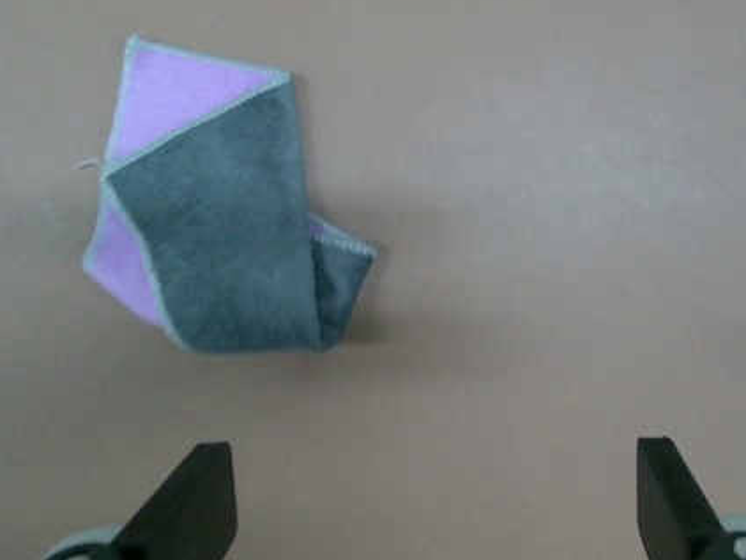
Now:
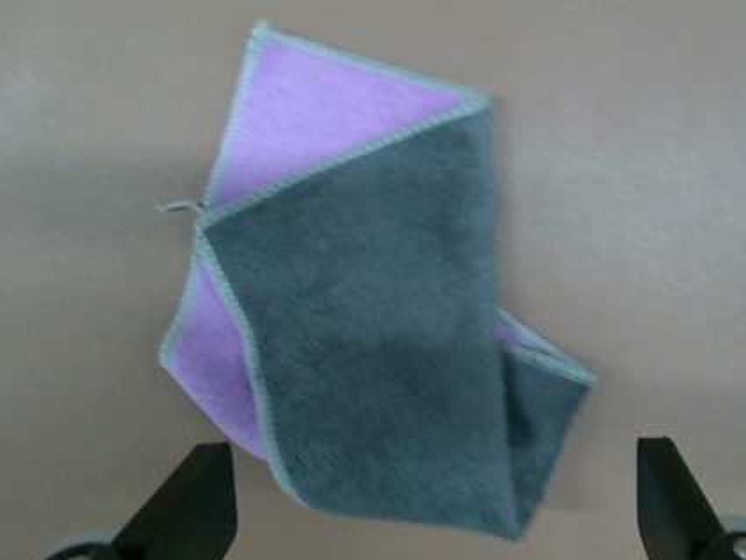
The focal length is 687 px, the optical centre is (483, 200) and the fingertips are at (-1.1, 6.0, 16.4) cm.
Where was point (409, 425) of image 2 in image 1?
[248, 286]
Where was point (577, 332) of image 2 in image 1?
[367, 226]
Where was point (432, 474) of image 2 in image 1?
[264, 315]
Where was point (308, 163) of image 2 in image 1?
[174, 128]
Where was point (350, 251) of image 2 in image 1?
[206, 182]
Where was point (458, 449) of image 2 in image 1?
[281, 297]
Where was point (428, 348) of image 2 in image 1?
[260, 239]
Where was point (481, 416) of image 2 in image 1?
[296, 276]
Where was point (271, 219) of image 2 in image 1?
[151, 167]
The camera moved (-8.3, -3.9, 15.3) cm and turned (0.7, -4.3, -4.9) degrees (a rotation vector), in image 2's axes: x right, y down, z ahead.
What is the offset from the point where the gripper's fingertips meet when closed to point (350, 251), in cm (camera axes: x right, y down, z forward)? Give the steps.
Match in image 1: (206, 182)
Lens distortion: small
Corrected for the turn = (206, 182) rotated by (-0.7, 4.3, 4.9) degrees = (266, 170)
Parallax in x = 266 - 350 = -84 px
Pixels from centre = 266 - 483 = -217 px
Depth = (focal length · move right - pixels from centre · move ahead) / parallax = (687 · (-8.3) - (-217) · 15.3) / (-84) = (-5702.1 - (-3320.1)) / (-84) = -2382 / (-84) = 28.4 cm
Right of the camera = (x - centre x) · depth / focal length = (350 - 483) · 28.4 / 687 = -5.5 cm
Down from the camera = (y - centre y) · depth / focal length = (251 - 200) · 28.4 / 687 = 2.1 cm
Offset = (right, down, depth) - fingertips = (-5.5, 2.1, 28.4) - (-1.1, 6.0, 16.4) = (-4.4, -3.9, 12.0) cm
Is that point where the fingertips would close? no
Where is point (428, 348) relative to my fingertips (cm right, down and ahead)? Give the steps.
Match in image 1: (260, 239)
Lens distortion: small
Corrected for the turn = (260, 239) rotated by (-0.7, 4.3, 4.9) degrees = (313, 230)
Parallax in y = 230 - 348 = -118 px
Pixels from centre = 230 - 200 = 30 px
Depth = (focal length · move down - pixels from centre · move ahead) / parallax = (687 · (-3.9) - 30 · 15.3) / (-118) = (-2679.3 - 459) / (-118) = -3138.3 / (-118) = 26.6 cm
Right of the camera = (x - centre x) · depth / focal length = (428 - 483) · 26.6 / 687 = -2.1 cm
Down from the camera = (y - centre y) · depth / focal length = (348 - 200) · 26.6 / 687 = 5.7 cm
Offset = (right, down, depth) - fingertips = (-2.1, 5.7, 26.6) - (-1.1, 6.0, 16.4) = (-1.0, -0.3, 10.2) cm
Is that point where the fingertips would close? no
